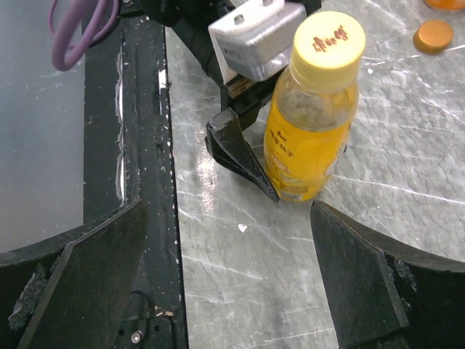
**If the gripper moves 3 in straight forward, do its fingertips overshoot the position level with the cap at [330, 40]?**
Yes.

**Considering only the image's vertical axis, to reach the cap at [330, 40], which way does the bottle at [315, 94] need to move?**
Up.

**Moving the gripper left: does that take it away from the bottle?**
Yes.

**Would the cap at [330, 40] need to be nudged right or left to be horizontally centred in the image?**
Left.

**Does 2 in of forward motion overshoot the bottle, in terms of where the gripper's fingertips end up?**
Yes.

